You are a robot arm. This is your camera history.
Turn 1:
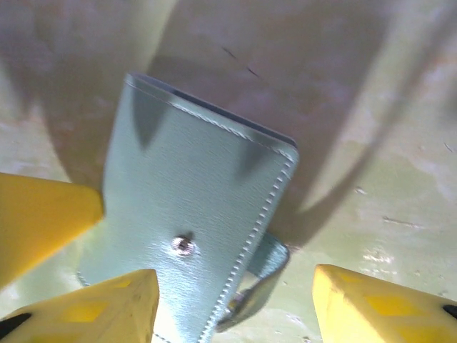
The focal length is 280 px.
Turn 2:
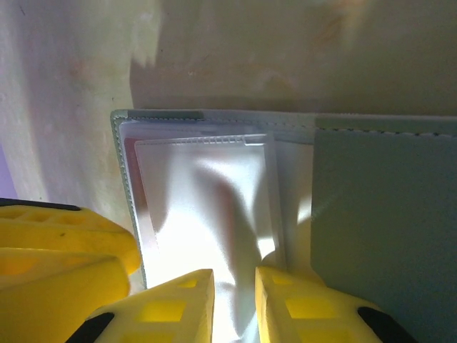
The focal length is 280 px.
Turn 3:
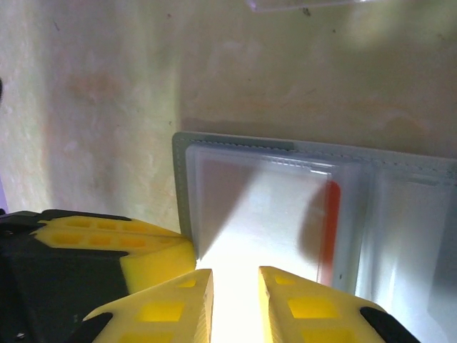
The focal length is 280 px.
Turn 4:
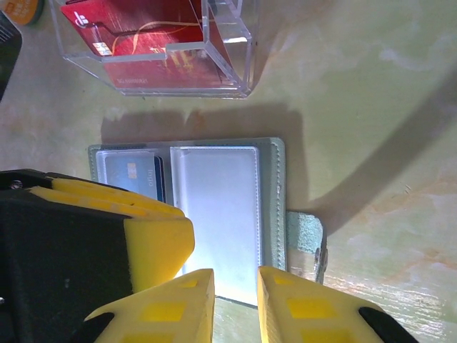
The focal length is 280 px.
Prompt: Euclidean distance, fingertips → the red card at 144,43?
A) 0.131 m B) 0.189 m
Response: A

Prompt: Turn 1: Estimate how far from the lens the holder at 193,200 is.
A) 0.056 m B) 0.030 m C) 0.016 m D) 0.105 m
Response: D

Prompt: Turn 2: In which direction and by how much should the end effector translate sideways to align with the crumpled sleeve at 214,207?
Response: left: 0.007 m

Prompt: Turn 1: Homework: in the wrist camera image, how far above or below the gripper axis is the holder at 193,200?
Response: up: 0.018 m

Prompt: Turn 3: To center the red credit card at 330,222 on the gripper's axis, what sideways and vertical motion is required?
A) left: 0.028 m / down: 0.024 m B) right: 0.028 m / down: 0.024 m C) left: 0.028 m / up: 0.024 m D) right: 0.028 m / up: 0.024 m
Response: D

